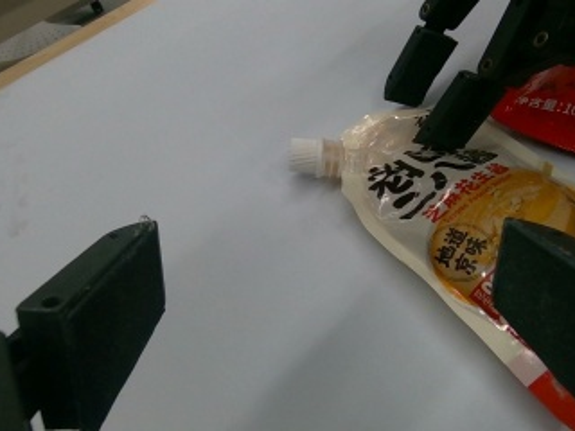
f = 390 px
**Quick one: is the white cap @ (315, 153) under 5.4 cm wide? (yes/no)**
Yes.

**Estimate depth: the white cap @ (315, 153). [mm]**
Roughly 193 mm.

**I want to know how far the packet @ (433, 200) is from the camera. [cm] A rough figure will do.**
Roughly 17 cm.

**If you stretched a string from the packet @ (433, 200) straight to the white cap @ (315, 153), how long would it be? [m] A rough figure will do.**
Roughly 0.06 m.

